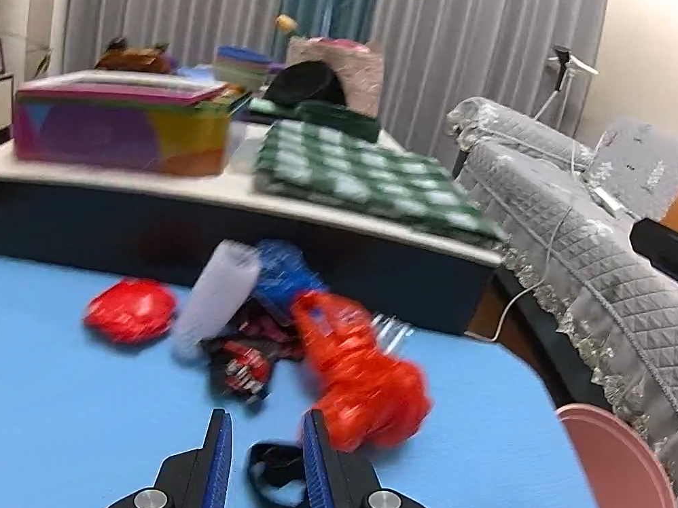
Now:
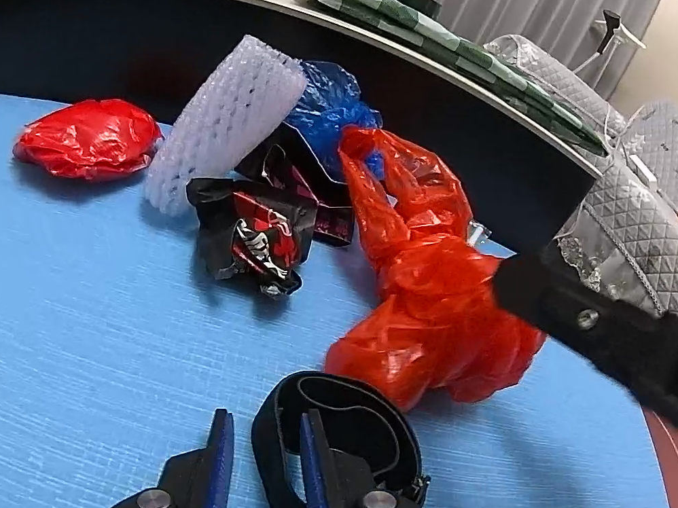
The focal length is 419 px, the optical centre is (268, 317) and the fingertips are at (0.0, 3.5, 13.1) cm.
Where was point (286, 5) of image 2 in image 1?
[245, 199]
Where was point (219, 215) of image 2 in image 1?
[220, 355]
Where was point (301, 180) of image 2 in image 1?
[270, 322]
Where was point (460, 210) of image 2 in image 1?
[373, 334]
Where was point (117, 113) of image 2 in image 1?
[149, 291]
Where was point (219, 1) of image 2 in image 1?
[200, 204]
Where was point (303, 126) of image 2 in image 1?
[266, 292]
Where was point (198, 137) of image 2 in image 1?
[202, 309]
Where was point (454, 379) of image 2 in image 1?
[380, 430]
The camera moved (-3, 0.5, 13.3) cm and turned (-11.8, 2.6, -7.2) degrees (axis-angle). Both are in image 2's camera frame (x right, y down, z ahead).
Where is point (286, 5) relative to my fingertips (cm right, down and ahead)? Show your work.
Same point in image 1: (245, 199)
Lens distortion: too large to triangulate
Depth ~ 19.4 cm
Right of the camera ~ 1.0 cm
Down from the camera ~ -18.1 cm
Offset = (right, down, depth) - fingertips = (1.0, -18.1, 19.4) - (0.0, 3.5, 13.1) = (1.0, -21.6, 6.3) cm
Would closing now pinch that exact spot? no
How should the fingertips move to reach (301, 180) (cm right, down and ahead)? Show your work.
Same point in image 1: (270, 322)
Lens distortion: too large to triangulate
Depth ~ 21.1 cm
Right of the camera ~ 1.8 cm
Down from the camera ~ -7.2 cm
Offset = (right, down, depth) - fingertips = (1.8, -7.2, 21.1) - (0.0, 3.5, 13.1) = (1.8, -10.7, 8.0) cm
Would closing now pinch that exact spot? no
